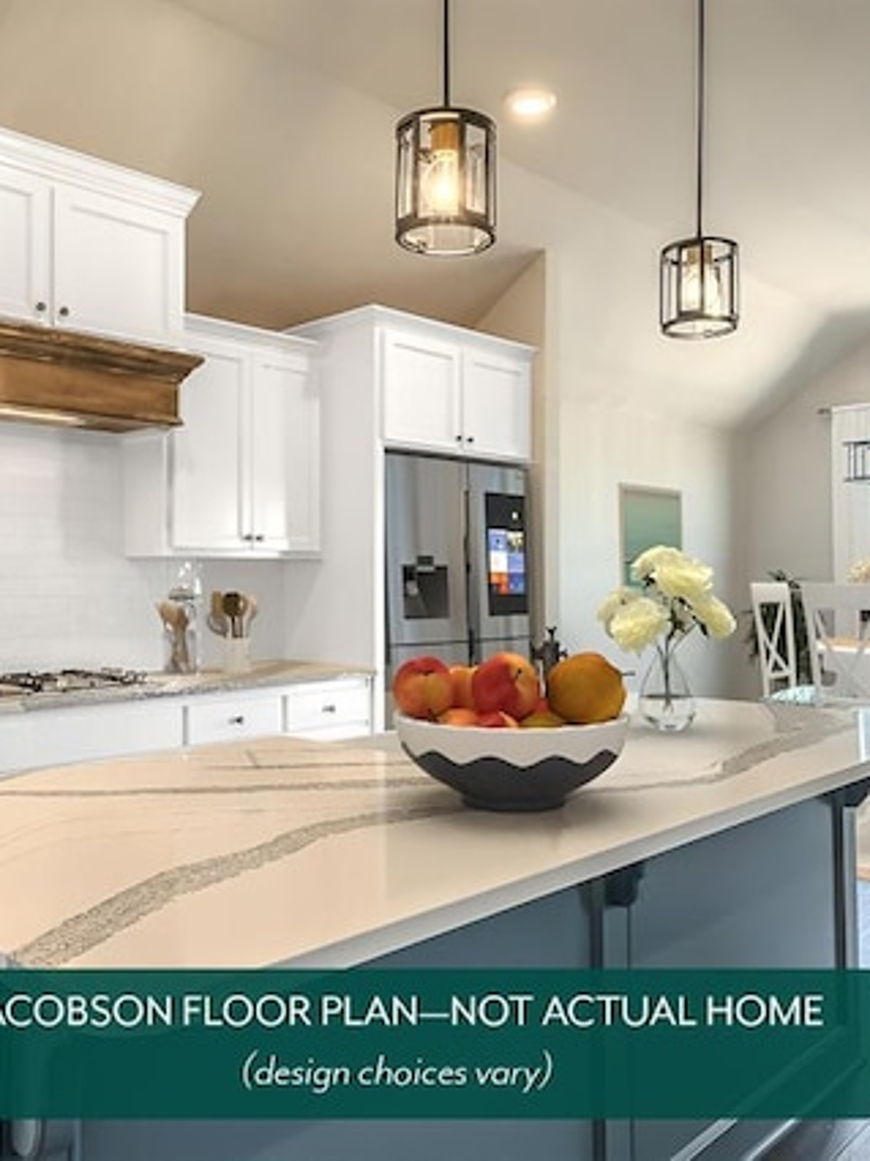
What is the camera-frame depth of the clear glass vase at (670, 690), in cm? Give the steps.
Edges: (667, 639), (667, 731)
True span across the line of sight ~ 20.6 cm
Span in pixels = 731 - 639 = 92 px
Focal length ~ 1040 px
Depth = focal length * true span / span in pixels = 1040 * 20.6 / 92 = 232.9 cm
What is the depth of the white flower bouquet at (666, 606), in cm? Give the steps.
Edges: (597, 618), (735, 618)
True span across the line of sight ~ 28.2 cm
Span in pixels = 735 - 597 = 138 px
Depth = focal length * true span / span in pixels = 1040 * 28.2 / 138 = 212.5 cm
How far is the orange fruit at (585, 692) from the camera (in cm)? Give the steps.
Edges: (544, 688), (626, 688)
True span across the line of sight ~ 11.6 cm
Span in pixels = 626 - 544 = 82 px
Depth = focal length * true span / span in pixels = 1040 * 11.6 / 82 = 147.1 cm
